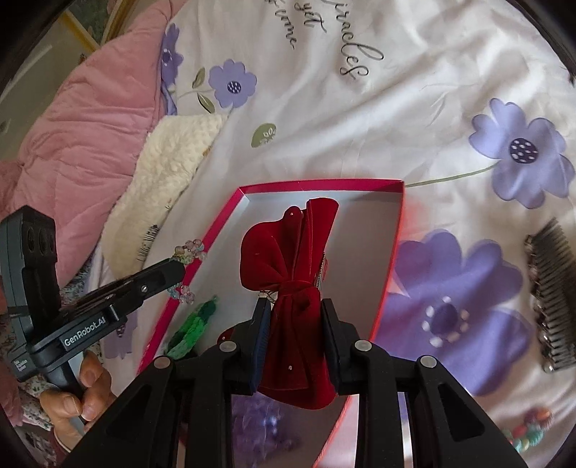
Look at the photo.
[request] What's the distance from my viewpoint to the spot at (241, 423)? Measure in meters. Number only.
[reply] 0.118
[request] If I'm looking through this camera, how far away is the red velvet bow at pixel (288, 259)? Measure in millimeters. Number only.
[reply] 135
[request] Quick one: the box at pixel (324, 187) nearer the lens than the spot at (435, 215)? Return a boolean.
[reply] False
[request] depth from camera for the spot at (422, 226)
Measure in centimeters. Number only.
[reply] 17.2
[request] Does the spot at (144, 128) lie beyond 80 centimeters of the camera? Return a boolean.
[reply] False
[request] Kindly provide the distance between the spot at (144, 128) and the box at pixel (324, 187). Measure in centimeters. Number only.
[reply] 58.5
